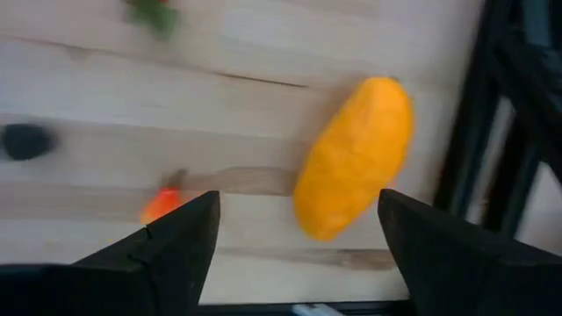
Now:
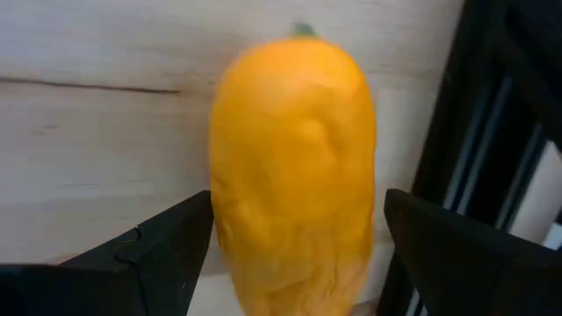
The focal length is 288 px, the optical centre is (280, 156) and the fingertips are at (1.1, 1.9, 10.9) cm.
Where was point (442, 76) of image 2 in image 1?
[459, 88]
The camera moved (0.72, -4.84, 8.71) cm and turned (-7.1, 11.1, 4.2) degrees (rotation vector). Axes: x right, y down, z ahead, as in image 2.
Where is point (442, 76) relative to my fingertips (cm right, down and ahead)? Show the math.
Same point in image 1: (459, 88)
Lens distortion: small
With the camera's turn undone = (459, 88) rotated by (7.1, -11.1, -4.2) degrees = (388, 47)
Parallax in x = 388 - 442 = -54 px
Pixels from centre = 388 - 280 = 108 px
Depth = (focal length * move right - pixels from centre * move ahead) / parallax = (288 * 0.72 - 108 * 8.71) / (-54) = (207.36 - 940.68) / (-54) = -733.32 / (-54) = 13.6 cm
Right of the camera = (x - centre x) * depth / focal length = (442 - 280) * 13.6 / 288 = 7.6 cm
Down from the camera = (y - centre y) * depth / focal length = (76 - 156) * 13.6 / 288 = -3.8 cm
Offset = (right, down, depth) - fingertips = (7.6, -3.8, 13.6) - (1.1, 1.9, 10.9) = (6.5, -5.7, 2.7) cm
Between the fingers? no
